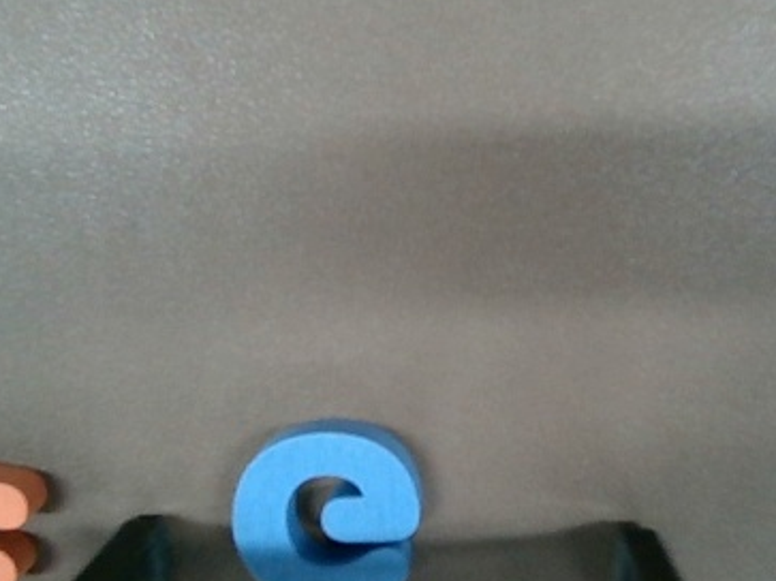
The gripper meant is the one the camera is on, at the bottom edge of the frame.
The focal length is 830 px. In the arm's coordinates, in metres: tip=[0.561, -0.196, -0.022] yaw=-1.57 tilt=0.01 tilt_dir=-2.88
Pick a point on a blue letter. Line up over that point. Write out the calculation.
Blue letter: pixel (353, 569)
Spot straight below the gripper: (390, 571)
Offset right in the image ≈ -0.005 m
Offset up in the image ≈ 0.012 m
Image right, in the arm's axes = (cos(yaw), sin(yaw)) = (cos(-1.57), sin(-1.57)) = (0.001, -1.000)
Image up, in the arm's axes = (-sin(yaw), cos(yaw)) = (1.000, 0.001)
Move = offset right * image right + offset up * image up = -0.005 * (0.001, -1.000) + 0.012 * (1.000, 0.001) = (0.012, 0.005) m
Target = tip + move = (0.561, -0.196) + (0.012, 0.005) = (0.573, -0.191) m
Distance to move = sqrt(0.012^2 + 0.005^2) = 0.013 m
Already lined up (within 0.02 m)? 0.013 < 0.02, so yes
